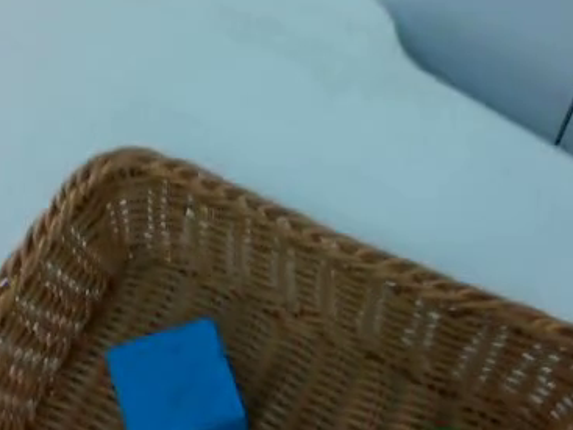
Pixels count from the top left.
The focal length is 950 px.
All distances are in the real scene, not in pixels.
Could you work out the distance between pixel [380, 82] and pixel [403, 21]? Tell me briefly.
~0.058 m
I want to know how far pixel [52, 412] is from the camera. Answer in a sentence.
The depth is 0.457 m.
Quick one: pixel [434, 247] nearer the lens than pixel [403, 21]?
yes
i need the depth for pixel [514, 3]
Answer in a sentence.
I'd estimate 0.540 m.
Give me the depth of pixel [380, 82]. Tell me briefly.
0.575 m or so.
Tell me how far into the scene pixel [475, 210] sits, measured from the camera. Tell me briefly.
Depth: 0.529 m.
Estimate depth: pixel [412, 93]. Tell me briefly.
About 0.571 m.
